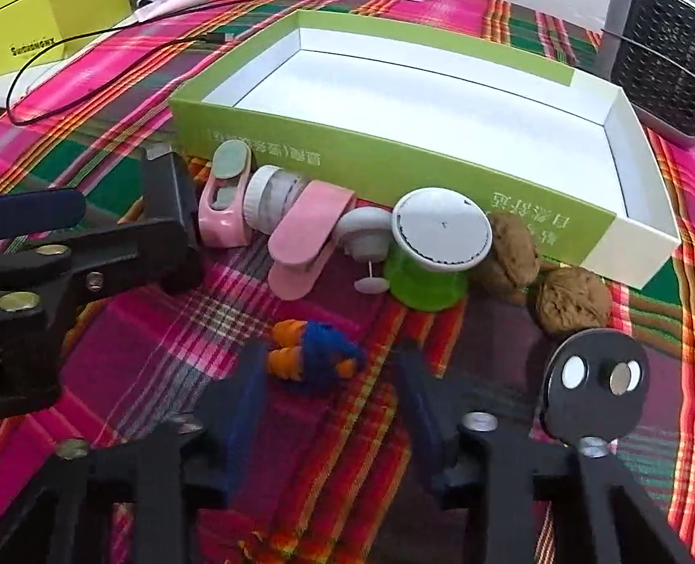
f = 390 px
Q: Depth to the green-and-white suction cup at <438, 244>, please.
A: 11.9 centimetres
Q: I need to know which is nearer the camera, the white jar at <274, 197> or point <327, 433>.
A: Point <327, 433>
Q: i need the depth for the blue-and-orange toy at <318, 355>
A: 11.2 centimetres
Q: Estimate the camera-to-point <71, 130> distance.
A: 21.0 centimetres
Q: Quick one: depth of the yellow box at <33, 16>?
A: 24.7 centimetres
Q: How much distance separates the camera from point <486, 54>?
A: 21.6 centimetres
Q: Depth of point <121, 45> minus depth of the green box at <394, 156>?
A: 15.1 centimetres
